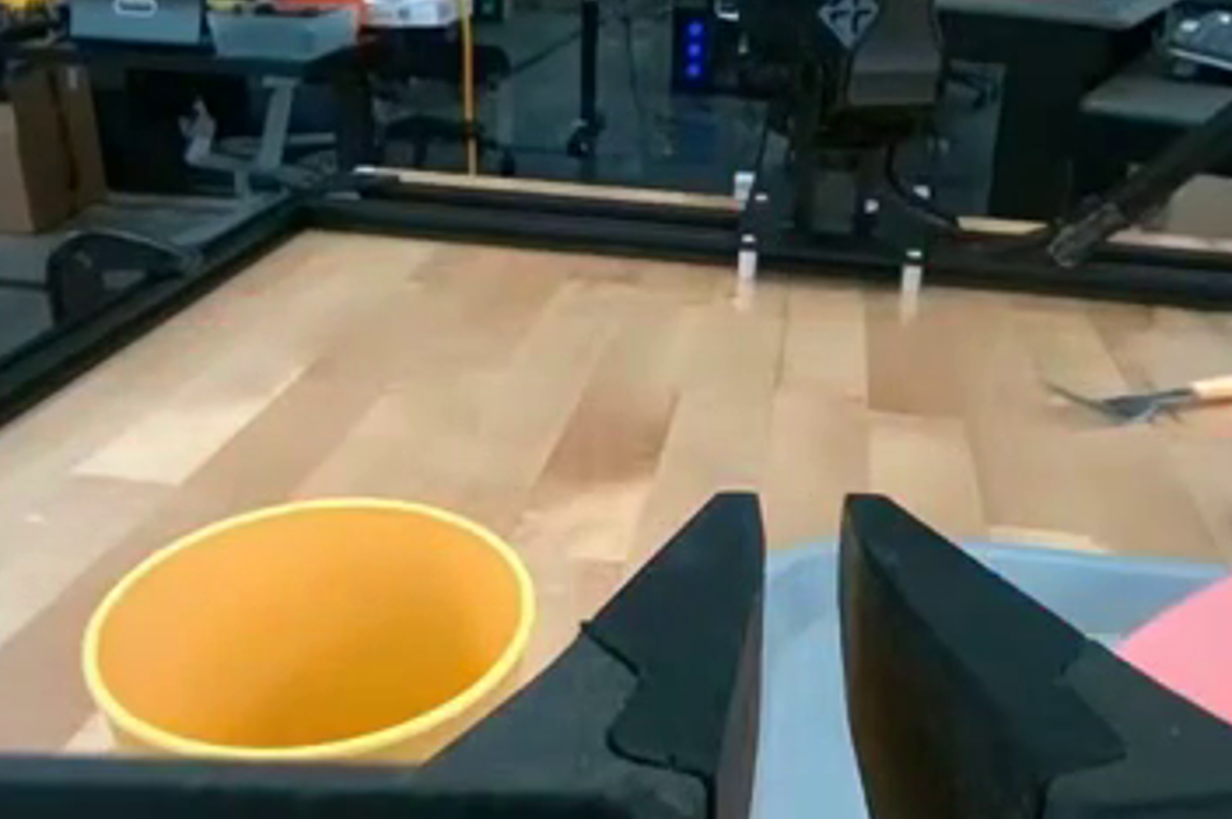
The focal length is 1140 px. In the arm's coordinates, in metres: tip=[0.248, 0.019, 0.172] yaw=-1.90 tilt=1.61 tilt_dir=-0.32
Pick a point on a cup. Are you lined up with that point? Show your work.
Cup: pixel (309, 638)
Going straight down, the gripper lands: below the image
Error right in the image: about -0.088 m
Error up in the image: about 0.117 m
Image right, in the arm's axes = (cos(yaw), sin(yaw)) = (cos(-1.90), sin(-1.90)) = (-0.323, -0.946)
Image up, in the arm's axes = (-sin(yaw), cos(yaw)) = (0.946, -0.323)
Move = error right * image right + error up * image up = -0.088 * (-0.323, -0.946) + 0.117 * (0.946, -0.323) = (0.139, 0.045) m
New position = tip + move = (0.248, 0.019) + (0.139, 0.045) = (0.387, 0.064) m
Distance to move = sqrt(0.139^2 + 0.045^2) = 0.146 m
Lined up (within 0.02 m)? 0.146 >= 0.02, so no
